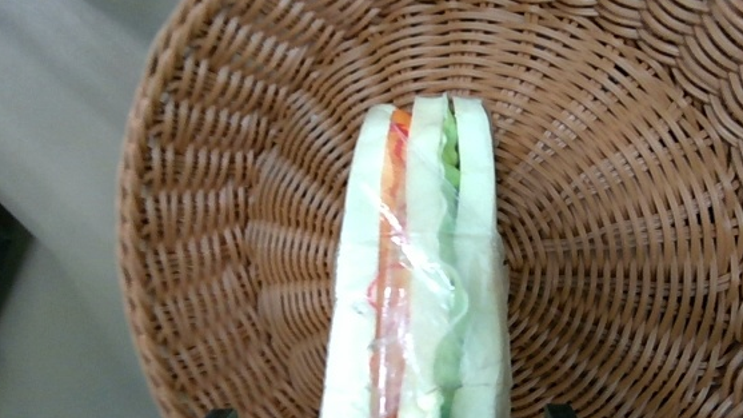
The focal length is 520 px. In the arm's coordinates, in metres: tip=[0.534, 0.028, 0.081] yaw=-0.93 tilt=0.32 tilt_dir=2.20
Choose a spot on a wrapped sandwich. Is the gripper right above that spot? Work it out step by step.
Wrapped sandwich: pixel (416, 337)
Going straight down, the gripper lands at: (388, 389)
Error right in the picture ≈ 0.014 m
Error up in the picture ≈ 0.024 m
Picture right, in the arm's axes = (cos(yaw), sin(yaw)) = (cos(-0.93), sin(-0.93)) = (0.598, -0.802)
Picture up, in the arm's axes = (-sin(yaw), cos(yaw)) = (0.802, 0.598)
Move = error right * picture right + error up * picture up = 0.014 * (0.598, -0.802) + 0.024 * (0.802, 0.598) = (0.028, 0.003) m
New position = tip + move = (0.534, 0.028) + (0.028, 0.003) = (0.562, 0.031) m
Length of the move = sqrt(0.028^2 + 0.003^2) = 0.028 m
Lined up (within 0.02 m)? 0.028 >= 0.02, so no
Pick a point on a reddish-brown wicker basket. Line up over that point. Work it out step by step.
Reddish-brown wicker basket: pixel (636, 163)
Going straight down, the gripper lands at: (388, 389)
Error right in the picture ≈ 0.074 m
Error up in the picture ≈ 0.068 m
Picture right, in the arm's axes = (cos(yaw), sin(yaw)) = (cos(-0.93), sin(-0.93)) = (0.598, -0.802)
Picture up, in the arm's axes = (-sin(yaw), cos(yaw)) = (0.802, 0.598)
Move = error right * picture right + error up * picture up = 0.074 * (0.598, -0.802) + 0.068 * (0.802, 0.598) = (0.099, -0.019) m
New position = tip + move = (0.534, 0.028) + (0.099, -0.019) = (0.633, 0.009) m
Length of the move = sqrt(0.099^2 + (-0.019)^2) = 0.101 m
Already lined up (within 0.02 m)? 0.101 >= 0.02, so no
